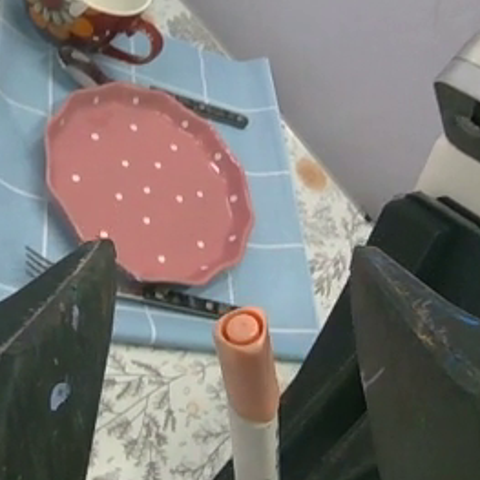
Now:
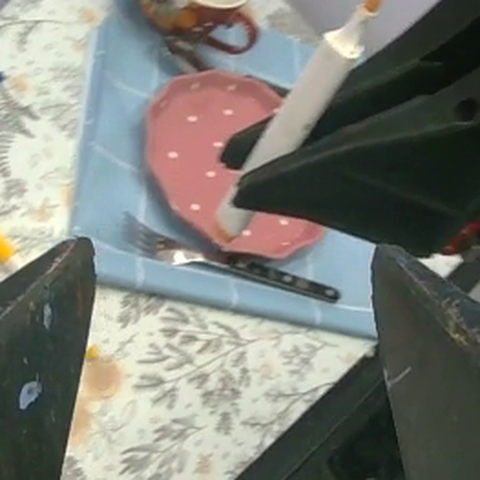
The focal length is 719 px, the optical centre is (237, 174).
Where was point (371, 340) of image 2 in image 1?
[300, 363]
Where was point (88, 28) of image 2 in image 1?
out of view
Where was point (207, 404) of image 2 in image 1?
[131, 455]
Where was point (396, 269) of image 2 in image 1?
on the gripper
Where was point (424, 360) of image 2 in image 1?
on the gripper
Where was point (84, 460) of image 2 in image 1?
out of view
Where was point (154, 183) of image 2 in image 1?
[56, 211]
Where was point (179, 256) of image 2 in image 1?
hidden
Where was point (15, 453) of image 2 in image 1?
on the gripper
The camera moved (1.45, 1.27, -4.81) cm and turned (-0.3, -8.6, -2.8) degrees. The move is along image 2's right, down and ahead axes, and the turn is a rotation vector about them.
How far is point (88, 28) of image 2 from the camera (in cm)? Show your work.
In image 1: out of view, so can't triangulate
Depth ≈ 67.3 cm
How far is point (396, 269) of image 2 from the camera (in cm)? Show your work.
In image 1: it moves with the camera, so can't triangulate
Depth ≈ 12.9 cm
